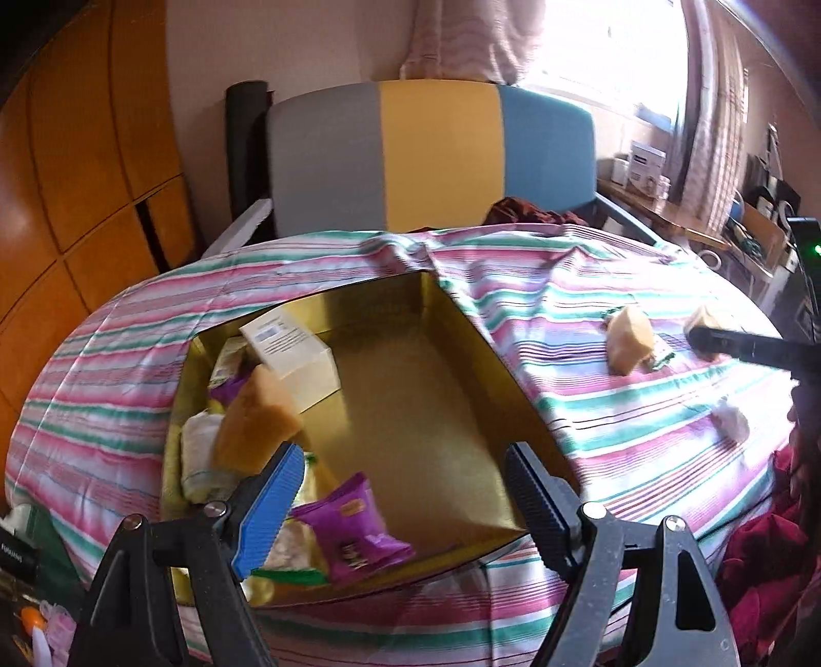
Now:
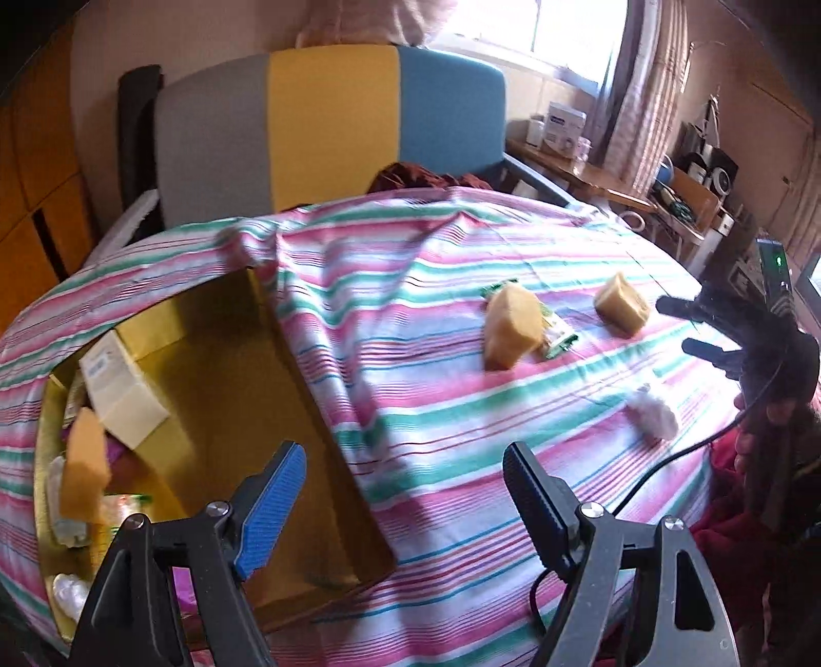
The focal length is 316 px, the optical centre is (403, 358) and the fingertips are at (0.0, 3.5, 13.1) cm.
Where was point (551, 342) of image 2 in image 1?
[656, 356]
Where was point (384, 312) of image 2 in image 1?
[532, 322]
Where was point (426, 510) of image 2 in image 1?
[583, 469]
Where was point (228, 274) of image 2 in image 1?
[395, 276]
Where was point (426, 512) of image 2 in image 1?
[583, 471]
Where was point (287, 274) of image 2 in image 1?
[447, 283]
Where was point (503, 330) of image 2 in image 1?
[626, 341]
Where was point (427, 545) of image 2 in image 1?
[584, 497]
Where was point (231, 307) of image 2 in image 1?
[394, 305]
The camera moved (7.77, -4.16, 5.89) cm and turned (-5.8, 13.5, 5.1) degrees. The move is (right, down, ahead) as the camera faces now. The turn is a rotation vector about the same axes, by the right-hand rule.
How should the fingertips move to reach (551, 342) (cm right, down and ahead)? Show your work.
In image 1: (656, 356)
Lens distortion: too large to triangulate
Depth ~ 29.0 cm
Right of the camera ~ 14.8 cm
Down from the camera ~ -1.6 cm
Offset = (right, down, depth) - fingertips = (14.8, -1.6, 29.0) - (0.0, 3.5, 13.1) = (14.8, -5.1, 15.9) cm
Between the fingers? no
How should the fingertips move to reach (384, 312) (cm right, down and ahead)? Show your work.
In image 1: (532, 322)
Lens distortion: too large to triangulate
Depth ~ 29.5 cm
Right of the camera = (x - centre x) * depth / focal length = (384 - 403) * 29.5 / 316 = -1.8 cm
Down from the camera = (y - centre y) * depth / focal length = (312 - 358) * 29.5 / 316 = -4.3 cm
Offset = (right, down, depth) - fingertips = (-1.8, -4.3, 29.5) - (0.0, 3.5, 13.1) = (-1.8, -7.8, 16.4) cm
Between the fingers? no
